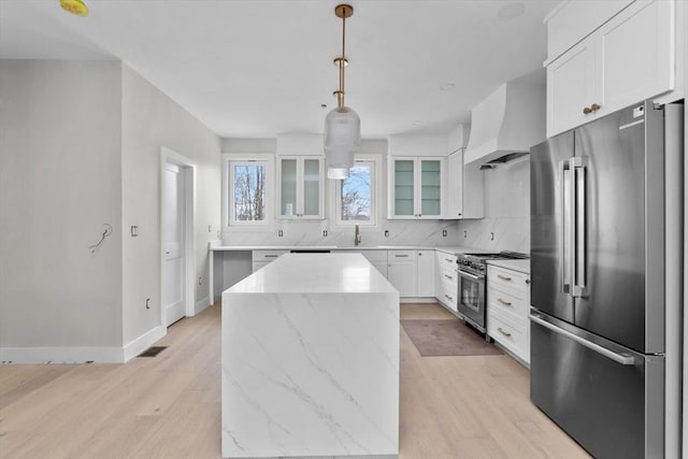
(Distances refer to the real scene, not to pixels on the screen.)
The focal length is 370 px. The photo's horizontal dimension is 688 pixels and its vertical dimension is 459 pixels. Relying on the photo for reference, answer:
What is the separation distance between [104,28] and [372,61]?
196 centimetres

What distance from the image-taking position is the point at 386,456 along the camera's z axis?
183 centimetres

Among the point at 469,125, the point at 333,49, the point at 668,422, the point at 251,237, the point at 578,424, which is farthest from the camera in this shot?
the point at 251,237

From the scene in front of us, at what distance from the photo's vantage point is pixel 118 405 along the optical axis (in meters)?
2.44

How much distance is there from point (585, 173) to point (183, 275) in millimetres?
4441

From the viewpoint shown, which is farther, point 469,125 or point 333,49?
point 469,125

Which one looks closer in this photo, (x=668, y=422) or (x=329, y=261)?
(x=668, y=422)

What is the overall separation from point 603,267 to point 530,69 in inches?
84.7

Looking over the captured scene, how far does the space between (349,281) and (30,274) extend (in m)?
2.83

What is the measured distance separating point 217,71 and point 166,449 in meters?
2.89

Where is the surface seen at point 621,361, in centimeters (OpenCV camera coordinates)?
(122, 58, 163)

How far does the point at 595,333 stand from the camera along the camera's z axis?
72.6 inches

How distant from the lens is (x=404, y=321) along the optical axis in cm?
453

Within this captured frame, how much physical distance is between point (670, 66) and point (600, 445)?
1770 mm

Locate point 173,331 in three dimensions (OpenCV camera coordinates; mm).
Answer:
(-1884, 1129, 4125)

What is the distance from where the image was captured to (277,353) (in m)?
1.81

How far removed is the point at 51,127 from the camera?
10.2 ft

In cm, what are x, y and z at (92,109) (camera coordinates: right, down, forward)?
(-211, -101, 313)

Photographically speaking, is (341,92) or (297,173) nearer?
(341,92)

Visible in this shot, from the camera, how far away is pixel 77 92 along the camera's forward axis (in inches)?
123

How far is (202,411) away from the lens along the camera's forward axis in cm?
236

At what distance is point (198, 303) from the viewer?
16.5 ft

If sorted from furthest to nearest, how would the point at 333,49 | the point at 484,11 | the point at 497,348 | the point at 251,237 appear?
the point at 251,237 → the point at 497,348 → the point at 333,49 → the point at 484,11
